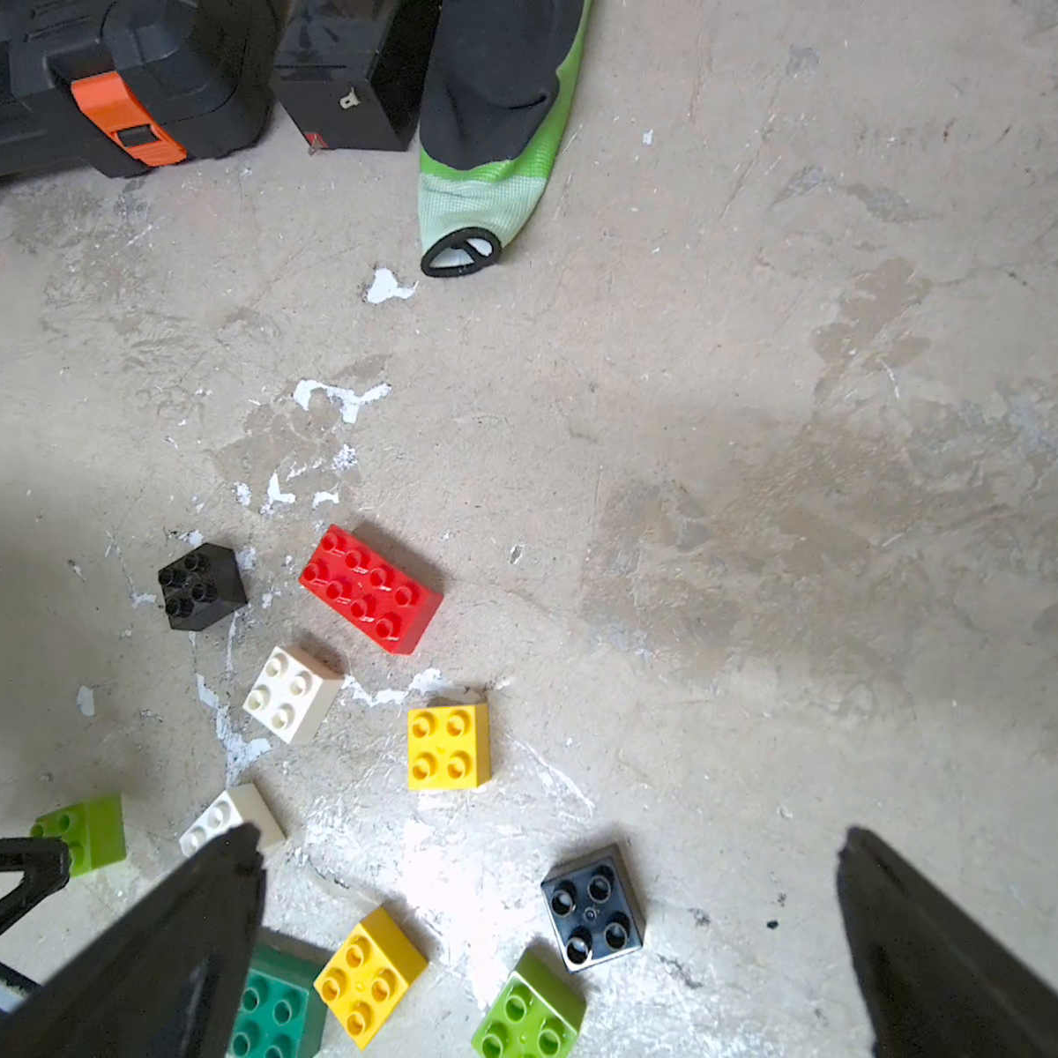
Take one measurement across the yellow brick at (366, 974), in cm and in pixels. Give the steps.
Physical size ≈ 3.1 cm
Edge pixels: (337, 952), (398, 999)
Apparent size = sqrt((398 - 337)^2 + (999 - 952)^2) = 77 px
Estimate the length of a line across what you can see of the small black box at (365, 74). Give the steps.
Physical size ≈ 8.3 cm
Edge pixels: (273, 73), (424, 75)
Apparent size = sqrt((424 - 273)^2 + (75 - 73)^2) = 151 px
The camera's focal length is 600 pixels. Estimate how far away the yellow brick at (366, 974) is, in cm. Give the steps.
Distance = focal length * physical size / apparent size = 600 * 3.1 / 77 = 24.2 cm
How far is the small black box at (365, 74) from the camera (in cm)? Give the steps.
Distance = focal length * physical size / apparent size = 600 * 8.3 / 151 = 33.0 cm
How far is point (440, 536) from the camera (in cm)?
30.3
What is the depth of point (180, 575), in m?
0.310
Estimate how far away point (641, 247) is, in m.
0.311
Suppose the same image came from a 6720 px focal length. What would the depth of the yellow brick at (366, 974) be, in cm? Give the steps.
Distance = focal length * physical size / apparent size = 6720 * 3.1 / 77 = 270.5 cm
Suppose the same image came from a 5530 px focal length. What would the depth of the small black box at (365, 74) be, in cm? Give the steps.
Distance = focal length * physical size / apparent size = 5530 * 8.3 / 151 = 304.0 cm
